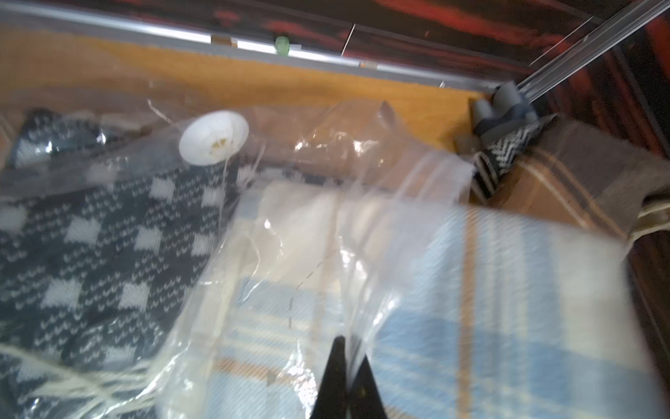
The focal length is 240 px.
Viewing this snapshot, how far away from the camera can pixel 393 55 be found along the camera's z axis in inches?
16.90

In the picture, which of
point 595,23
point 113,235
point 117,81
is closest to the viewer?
point 113,235

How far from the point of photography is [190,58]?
31.9 centimetres

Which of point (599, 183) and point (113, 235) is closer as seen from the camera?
point (113, 235)

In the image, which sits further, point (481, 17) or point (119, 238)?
point (481, 17)

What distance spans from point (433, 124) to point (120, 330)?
48.7cm

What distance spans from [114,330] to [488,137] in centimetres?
53.8

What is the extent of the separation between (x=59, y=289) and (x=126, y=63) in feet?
0.84

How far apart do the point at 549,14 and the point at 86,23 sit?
0.69 meters

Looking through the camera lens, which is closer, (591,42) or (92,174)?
(92,174)

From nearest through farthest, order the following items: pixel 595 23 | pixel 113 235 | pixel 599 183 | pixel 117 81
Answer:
pixel 113 235, pixel 117 81, pixel 599 183, pixel 595 23

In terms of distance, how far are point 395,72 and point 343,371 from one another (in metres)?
0.48

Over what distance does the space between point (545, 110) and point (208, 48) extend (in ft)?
2.38

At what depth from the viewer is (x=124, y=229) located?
193 millimetres

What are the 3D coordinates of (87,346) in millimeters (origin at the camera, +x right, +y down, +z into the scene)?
(-168, 87, 163)

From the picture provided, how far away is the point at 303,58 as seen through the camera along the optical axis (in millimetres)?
381

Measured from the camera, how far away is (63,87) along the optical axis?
25.7 cm

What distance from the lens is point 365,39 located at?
15.25 inches

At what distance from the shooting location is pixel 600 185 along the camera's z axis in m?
0.34

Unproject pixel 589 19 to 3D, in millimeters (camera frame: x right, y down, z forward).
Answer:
(474, -332, 431)

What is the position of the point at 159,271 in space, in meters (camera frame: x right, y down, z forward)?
(-0.140, 0.047, 0.192)

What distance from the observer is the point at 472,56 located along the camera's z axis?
47.1 centimetres

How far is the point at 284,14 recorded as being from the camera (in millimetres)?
327
